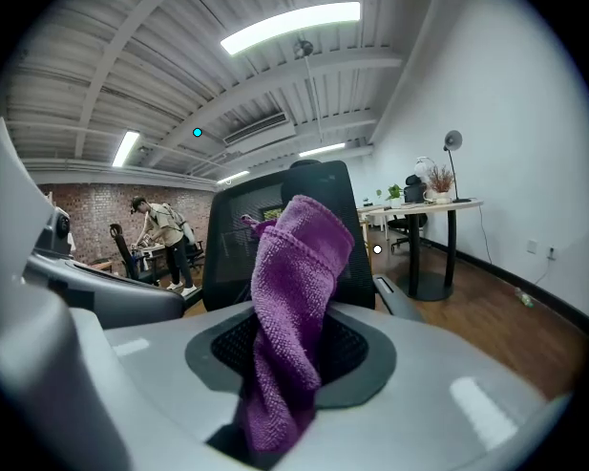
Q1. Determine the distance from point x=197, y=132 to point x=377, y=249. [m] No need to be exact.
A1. 4.2 m

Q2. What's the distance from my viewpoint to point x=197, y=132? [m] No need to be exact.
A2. 2.2 m

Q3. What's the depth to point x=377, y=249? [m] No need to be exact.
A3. 2.4 m

